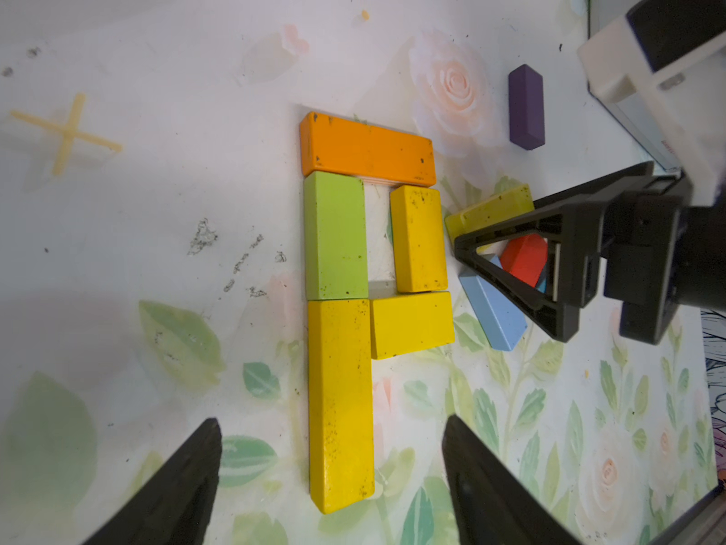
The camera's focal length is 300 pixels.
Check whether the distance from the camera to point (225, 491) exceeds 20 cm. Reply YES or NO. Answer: NO
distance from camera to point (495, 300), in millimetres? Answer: About 222 mm
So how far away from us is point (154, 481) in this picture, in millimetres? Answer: About 65 mm
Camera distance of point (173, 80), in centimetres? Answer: About 12.7 cm
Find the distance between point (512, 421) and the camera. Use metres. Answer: About 0.247 m
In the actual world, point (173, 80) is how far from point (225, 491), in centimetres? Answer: About 17.1 cm
